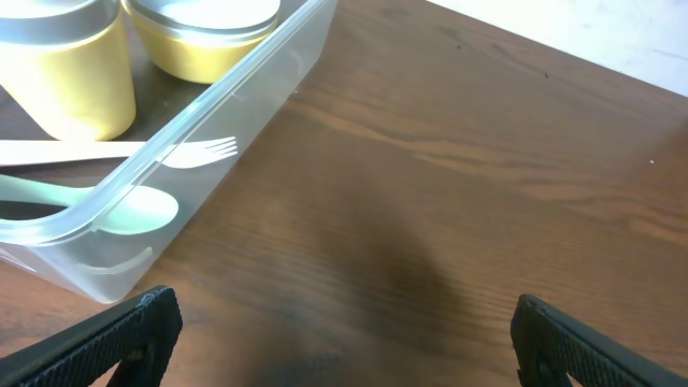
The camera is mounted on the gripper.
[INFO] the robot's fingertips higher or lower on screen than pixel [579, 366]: Higher.
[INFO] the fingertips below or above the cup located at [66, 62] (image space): Below.
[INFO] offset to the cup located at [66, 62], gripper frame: Left 13.8 centimeters, up 5.8 centimeters, forward 11.1 centimeters.
